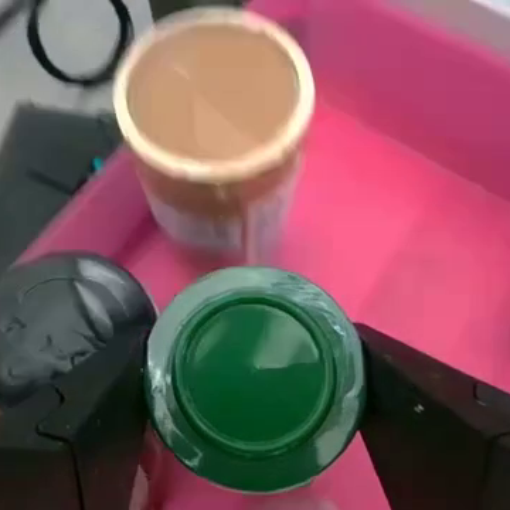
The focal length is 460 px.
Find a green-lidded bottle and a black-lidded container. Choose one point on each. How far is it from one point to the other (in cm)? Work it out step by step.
Green-lidded bottle: pixel (254, 371), depth ~ 8.1 cm
Black-lidded container: pixel (58, 319), depth ~ 10.5 cm
Difference across the image ~ 4.2 cm
Depth difference = 10.5 - 8.1 = 2.4 cm
Distance = sqrt(difference across the image**2 + depth difference**2) = sqrt(4.2**2 + 2.4**2) = 4.8 cm
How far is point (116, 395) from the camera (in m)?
0.077
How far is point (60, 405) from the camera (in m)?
0.067
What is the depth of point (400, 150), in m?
0.230
